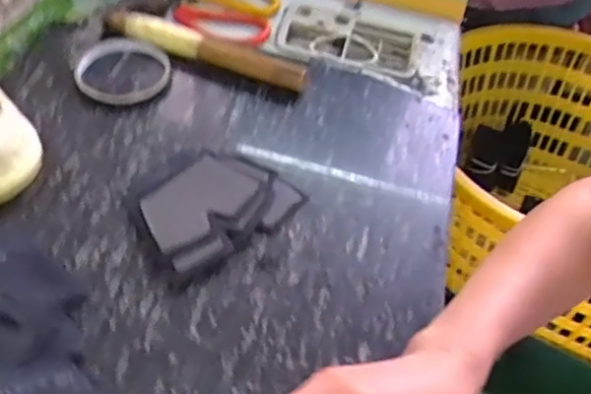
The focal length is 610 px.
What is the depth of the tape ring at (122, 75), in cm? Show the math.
Endpoints: (73, 72), (171, 72)
Real span ~ 8.9 cm
Span in pixels = 171 - 73 = 98 px
Distance from the camera = focal length * real span / span in pixels = 610 * 8.9 / 98 = 55.4 cm
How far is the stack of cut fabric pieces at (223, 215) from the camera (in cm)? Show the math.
Endpoints: (158, 249), (273, 171)
Real span ~ 10.6 cm
Span in pixels = sqrt((273 - 158)**2 + (249 - 171)**2) = 139 px
Distance from the camera = focal length * real span / span in pixels = 610 * 10.6 / 139 = 46.5 cm
